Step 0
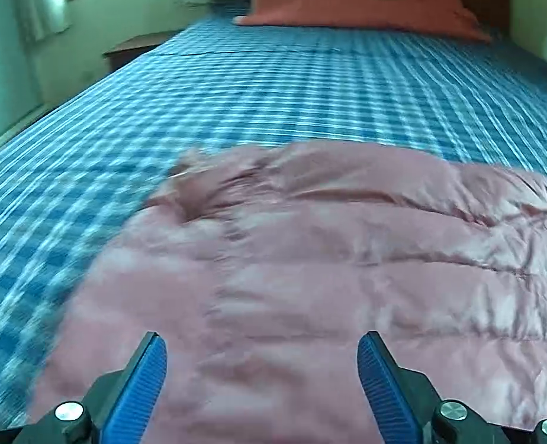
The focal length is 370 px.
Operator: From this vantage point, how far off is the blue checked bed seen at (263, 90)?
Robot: 60.0 cm
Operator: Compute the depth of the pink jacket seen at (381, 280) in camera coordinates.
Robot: 21.6 cm
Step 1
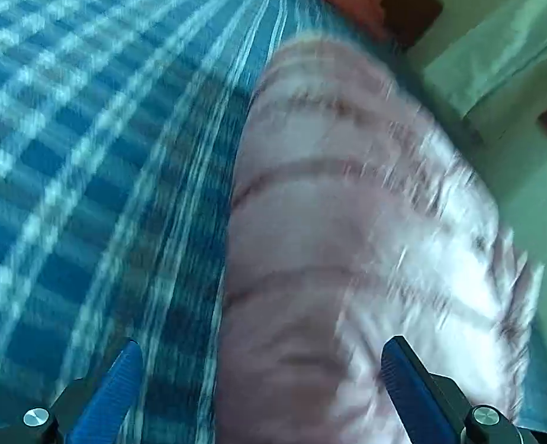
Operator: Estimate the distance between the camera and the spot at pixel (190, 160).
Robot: 22.3 cm
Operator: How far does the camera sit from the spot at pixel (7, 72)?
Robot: 16.2 cm
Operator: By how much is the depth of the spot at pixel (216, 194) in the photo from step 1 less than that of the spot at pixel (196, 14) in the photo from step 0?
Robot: 143.4 cm
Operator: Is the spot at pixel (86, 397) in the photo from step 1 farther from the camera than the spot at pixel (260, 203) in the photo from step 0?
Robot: no
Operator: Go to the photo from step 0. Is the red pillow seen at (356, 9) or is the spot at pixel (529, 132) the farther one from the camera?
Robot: the red pillow seen at (356, 9)
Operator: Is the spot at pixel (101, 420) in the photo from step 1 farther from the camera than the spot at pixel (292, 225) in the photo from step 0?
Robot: no
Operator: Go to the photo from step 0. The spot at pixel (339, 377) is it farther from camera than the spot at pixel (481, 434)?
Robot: yes
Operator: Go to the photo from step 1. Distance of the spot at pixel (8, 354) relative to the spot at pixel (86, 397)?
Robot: 5.7 cm
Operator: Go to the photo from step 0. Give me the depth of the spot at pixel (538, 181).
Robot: 27.5 cm
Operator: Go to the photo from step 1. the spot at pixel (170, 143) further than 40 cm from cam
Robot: no
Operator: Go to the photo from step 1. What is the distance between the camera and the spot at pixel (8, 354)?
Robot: 10.0 cm
